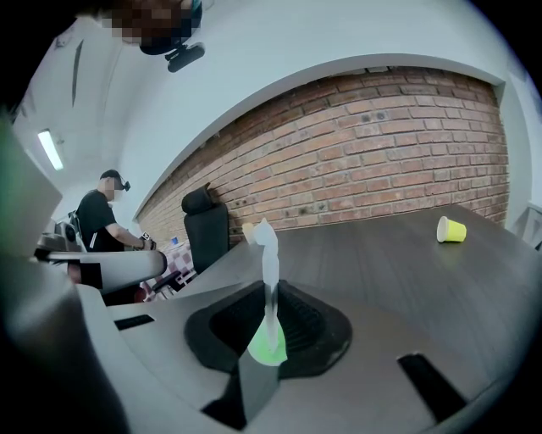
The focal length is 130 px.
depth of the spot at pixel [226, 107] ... 46.6 cm
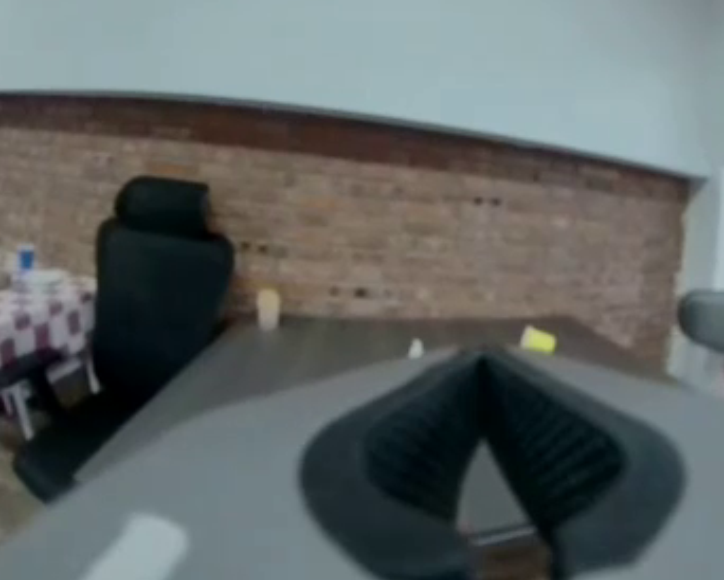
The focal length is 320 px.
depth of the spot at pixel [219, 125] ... 99.9 cm
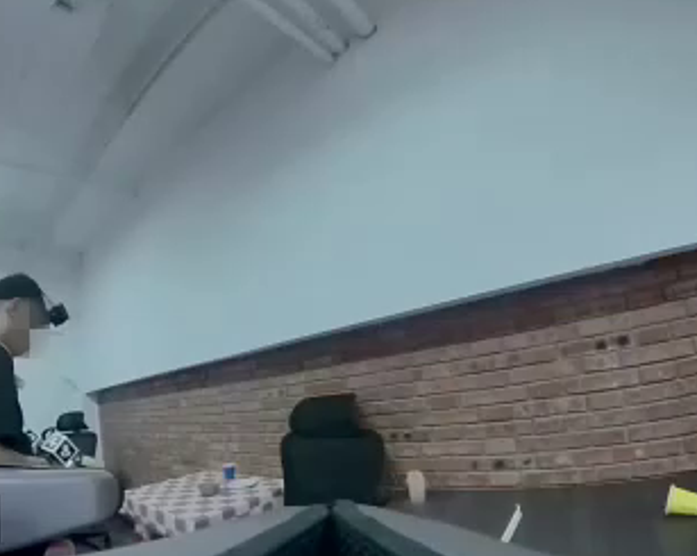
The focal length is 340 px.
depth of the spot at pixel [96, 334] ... 287.0 cm
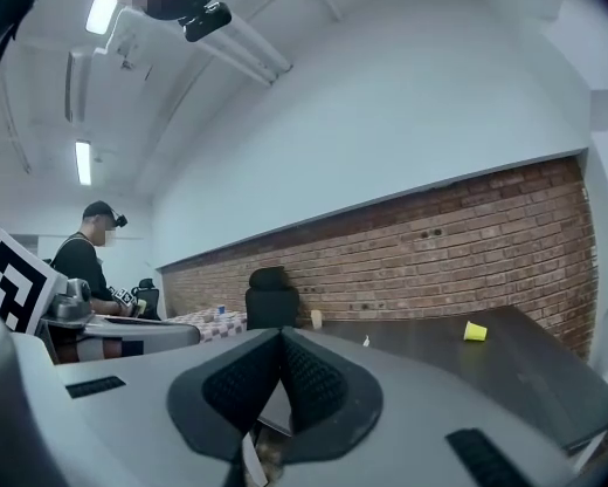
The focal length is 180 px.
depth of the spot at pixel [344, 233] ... 106.4 cm
